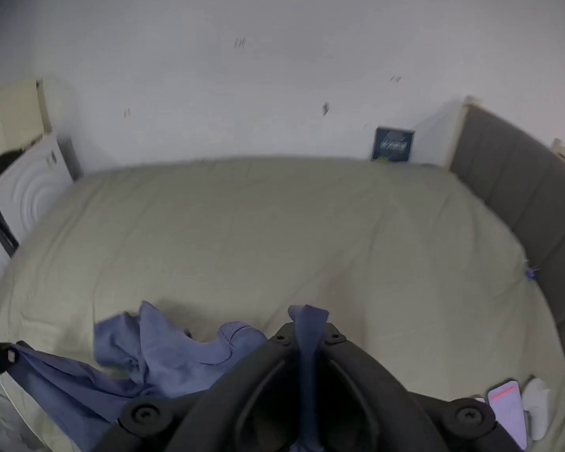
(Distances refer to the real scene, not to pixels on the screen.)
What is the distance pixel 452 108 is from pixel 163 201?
1.195 m

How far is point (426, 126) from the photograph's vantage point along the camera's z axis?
0.775 meters

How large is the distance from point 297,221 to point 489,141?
71.0cm

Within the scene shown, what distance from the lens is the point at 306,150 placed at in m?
0.947

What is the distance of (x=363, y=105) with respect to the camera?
78.6 centimetres

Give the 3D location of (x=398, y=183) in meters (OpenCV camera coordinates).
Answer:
(0.382, -0.146, 0.670)

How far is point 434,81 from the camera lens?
642 mm

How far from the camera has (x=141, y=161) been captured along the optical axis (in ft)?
3.499

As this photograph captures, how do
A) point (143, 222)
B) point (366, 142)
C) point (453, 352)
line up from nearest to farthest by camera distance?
point (453, 352) < point (143, 222) < point (366, 142)

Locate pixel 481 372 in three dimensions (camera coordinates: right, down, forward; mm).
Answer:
(337, 259, 223)

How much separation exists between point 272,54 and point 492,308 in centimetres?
103.8

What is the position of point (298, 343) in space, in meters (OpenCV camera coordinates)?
(0.006, 0.051, 0.089)

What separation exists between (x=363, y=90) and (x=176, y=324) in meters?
0.959

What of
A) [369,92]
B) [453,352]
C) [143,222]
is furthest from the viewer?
[369,92]

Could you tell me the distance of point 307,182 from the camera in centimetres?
69.9

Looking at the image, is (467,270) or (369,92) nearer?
(467,270)

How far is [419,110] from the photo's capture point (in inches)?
29.11

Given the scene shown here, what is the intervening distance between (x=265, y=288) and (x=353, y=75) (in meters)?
0.818

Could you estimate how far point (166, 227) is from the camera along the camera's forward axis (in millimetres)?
581

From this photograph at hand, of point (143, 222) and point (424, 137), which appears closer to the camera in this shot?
point (143, 222)

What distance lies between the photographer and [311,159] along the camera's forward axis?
2.757 ft

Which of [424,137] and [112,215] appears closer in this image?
[112,215]

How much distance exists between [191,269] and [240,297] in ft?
0.454
